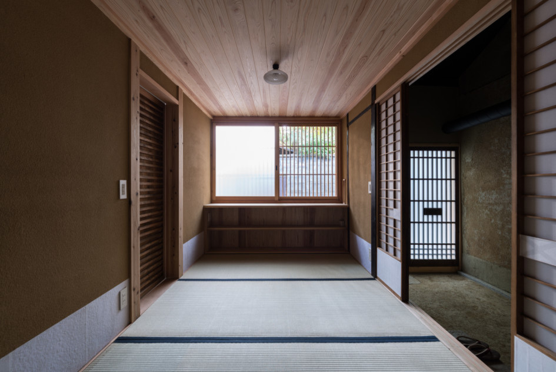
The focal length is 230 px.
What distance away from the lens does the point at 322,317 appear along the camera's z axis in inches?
79.7

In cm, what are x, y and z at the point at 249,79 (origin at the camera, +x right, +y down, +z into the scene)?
(-34, -130, 276)

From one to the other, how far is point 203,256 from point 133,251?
1967 mm

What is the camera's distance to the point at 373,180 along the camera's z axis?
284 cm

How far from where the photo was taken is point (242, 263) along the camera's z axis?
11.5 ft

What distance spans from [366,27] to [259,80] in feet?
4.37

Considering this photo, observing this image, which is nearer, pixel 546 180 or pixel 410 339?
pixel 546 180

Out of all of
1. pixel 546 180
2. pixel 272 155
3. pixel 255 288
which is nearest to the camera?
pixel 546 180

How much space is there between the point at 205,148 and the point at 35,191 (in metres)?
2.89

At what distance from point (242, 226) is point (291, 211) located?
960mm

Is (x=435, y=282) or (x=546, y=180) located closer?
(x=546, y=180)

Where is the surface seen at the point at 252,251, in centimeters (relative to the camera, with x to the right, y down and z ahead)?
(-46, 117, 408)

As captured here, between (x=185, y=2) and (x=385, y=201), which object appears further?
(x=385, y=201)

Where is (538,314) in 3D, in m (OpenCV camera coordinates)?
(1.30, 0.64, 1.13)

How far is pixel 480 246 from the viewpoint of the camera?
10.9ft

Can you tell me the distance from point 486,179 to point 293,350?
3532 mm

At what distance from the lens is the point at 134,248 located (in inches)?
76.0

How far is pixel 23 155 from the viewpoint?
112 cm

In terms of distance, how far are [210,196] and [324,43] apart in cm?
318

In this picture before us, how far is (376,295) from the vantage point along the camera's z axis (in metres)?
2.42

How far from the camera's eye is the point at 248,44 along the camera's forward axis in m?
2.08

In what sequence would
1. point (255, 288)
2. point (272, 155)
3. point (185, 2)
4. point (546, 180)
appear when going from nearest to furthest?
point (546, 180) → point (185, 2) → point (255, 288) → point (272, 155)

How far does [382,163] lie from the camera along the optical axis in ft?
8.98
